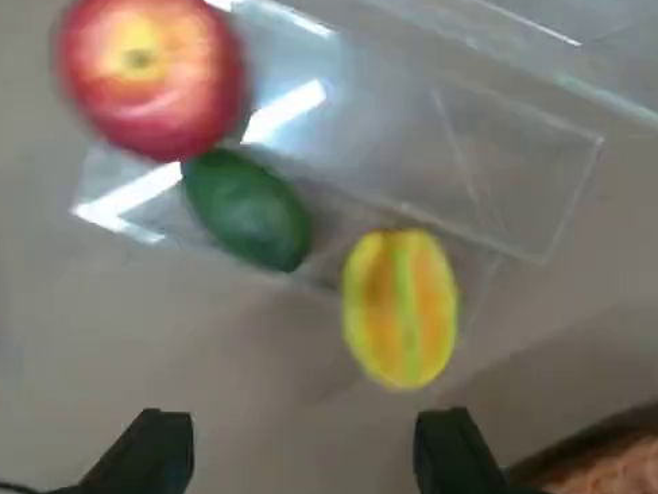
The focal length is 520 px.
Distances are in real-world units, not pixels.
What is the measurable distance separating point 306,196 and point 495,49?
0.559 ft

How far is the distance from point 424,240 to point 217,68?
0.539 feet

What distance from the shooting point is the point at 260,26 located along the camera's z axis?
1.177 ft

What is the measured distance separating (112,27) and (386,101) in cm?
20.9

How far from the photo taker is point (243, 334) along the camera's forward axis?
0.40 meters

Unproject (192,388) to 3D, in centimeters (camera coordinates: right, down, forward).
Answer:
(-10.6, 10.9, 40.5)

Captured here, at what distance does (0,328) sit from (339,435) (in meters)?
0.27

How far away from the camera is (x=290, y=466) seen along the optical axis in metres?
0.42

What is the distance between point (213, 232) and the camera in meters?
0.30

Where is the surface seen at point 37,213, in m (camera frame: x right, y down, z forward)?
(-0.208, -0.023, 0.375)

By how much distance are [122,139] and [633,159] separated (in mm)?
361

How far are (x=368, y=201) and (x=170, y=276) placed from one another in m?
0.16

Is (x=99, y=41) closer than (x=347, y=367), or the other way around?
(x=99, y=41)

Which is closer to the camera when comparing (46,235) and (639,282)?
(46,235)

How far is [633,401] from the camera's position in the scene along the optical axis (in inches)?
16.82

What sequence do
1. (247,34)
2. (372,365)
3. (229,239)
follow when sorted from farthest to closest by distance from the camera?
(247,34) > (372,365) > (229,239)

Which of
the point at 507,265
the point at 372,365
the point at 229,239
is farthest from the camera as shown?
the point at 507,265

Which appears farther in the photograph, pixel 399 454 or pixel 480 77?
pixel 399 454

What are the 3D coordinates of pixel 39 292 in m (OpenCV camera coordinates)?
(-0.212, 0.033, 0.385)

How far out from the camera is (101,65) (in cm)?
20.8

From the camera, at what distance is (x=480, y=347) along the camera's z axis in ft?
1.35

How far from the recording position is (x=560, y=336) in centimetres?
41.3

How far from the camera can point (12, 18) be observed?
1.150 feet
